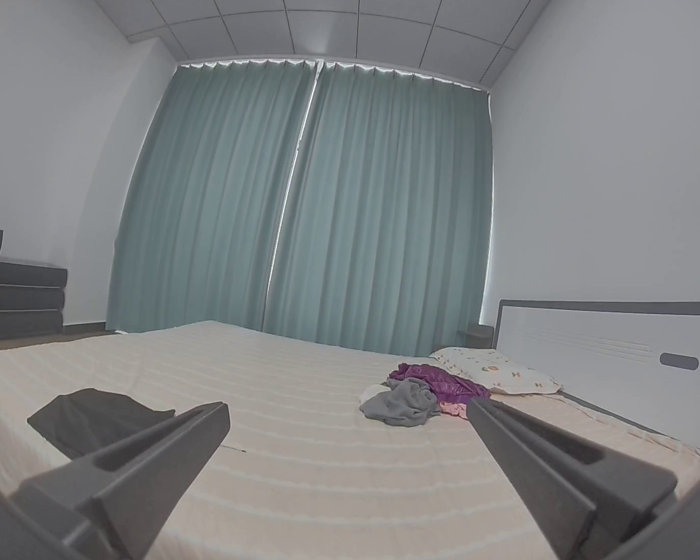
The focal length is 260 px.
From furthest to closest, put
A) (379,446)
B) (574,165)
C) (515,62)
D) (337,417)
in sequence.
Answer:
(515,62), (574,165), (337,417), (379,446)

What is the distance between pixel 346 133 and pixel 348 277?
1.20 m

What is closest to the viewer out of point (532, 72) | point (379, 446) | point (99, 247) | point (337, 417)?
point (379, 446)

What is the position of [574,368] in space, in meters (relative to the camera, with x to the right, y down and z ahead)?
(1.012, 0.397, 0.943)

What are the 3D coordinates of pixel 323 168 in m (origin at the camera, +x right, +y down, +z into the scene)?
(-0.206, -0.890, 2.008)

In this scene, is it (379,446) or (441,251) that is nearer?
(379,446)

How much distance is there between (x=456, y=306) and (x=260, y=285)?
1.53 metres

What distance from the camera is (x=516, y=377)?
104.1 centimetres

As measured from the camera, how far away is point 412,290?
198.3 cm

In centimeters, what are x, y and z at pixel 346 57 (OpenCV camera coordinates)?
(-2.2, -210.0, 203.7)

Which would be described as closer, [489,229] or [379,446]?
[379,446]

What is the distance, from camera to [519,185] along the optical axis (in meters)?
1.63

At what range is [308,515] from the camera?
1.031 feet

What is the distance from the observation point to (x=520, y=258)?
1.56m

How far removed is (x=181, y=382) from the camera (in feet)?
2.16

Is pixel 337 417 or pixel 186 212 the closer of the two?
pixel 337 417

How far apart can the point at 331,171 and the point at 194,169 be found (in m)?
1.24

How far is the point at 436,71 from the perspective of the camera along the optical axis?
203.5 cm

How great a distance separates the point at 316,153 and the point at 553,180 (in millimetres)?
1708

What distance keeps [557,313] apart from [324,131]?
6.855 feet

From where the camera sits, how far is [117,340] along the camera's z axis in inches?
32.24

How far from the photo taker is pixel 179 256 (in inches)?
78.29

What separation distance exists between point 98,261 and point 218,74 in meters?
2.16
